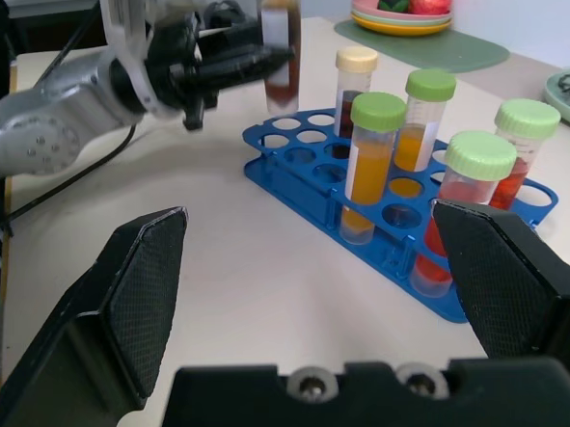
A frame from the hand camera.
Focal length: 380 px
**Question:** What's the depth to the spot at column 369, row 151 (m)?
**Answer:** 0.273 m

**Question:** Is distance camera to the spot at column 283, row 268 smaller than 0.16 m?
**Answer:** no

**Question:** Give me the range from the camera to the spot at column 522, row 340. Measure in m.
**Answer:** 0.069 m

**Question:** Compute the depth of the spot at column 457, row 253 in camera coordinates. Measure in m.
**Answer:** 0.092 m

